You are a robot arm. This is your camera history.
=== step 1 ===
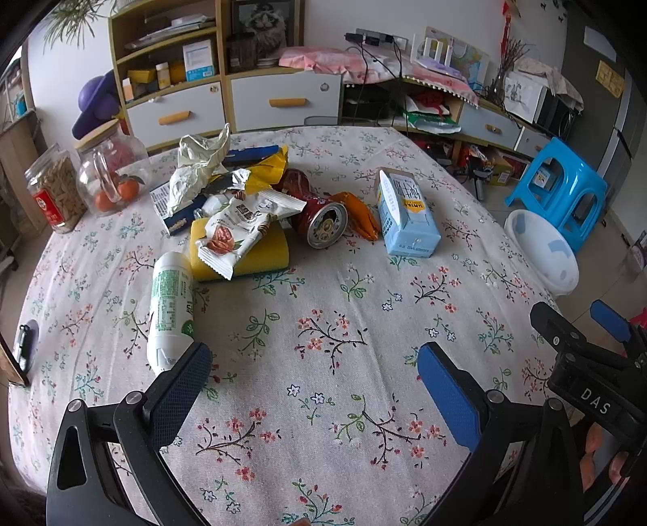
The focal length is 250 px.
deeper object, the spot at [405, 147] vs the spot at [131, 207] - the spot at [405, 147]
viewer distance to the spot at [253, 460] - 12.4 cm
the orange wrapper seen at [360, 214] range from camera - 25.2 cm
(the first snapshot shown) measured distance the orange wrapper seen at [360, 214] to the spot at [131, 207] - 32.2 cm
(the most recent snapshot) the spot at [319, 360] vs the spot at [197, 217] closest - the spot at [319, 360]
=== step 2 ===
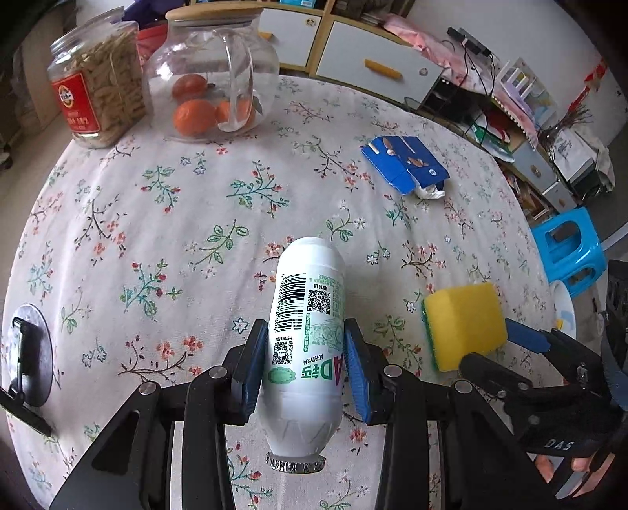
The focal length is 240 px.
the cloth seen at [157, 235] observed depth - 14.2 cm
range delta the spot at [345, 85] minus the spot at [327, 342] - 50.9 cm
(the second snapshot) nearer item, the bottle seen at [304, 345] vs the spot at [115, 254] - the bottle seen at [304, 345]
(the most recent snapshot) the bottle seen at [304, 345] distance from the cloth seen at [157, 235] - 12.6 cm
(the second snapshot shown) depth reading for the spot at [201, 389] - 6.2 cm
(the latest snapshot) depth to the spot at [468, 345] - 12.9 cm
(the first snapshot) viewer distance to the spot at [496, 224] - 29.2 cm
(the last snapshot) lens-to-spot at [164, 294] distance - 12.9 cm
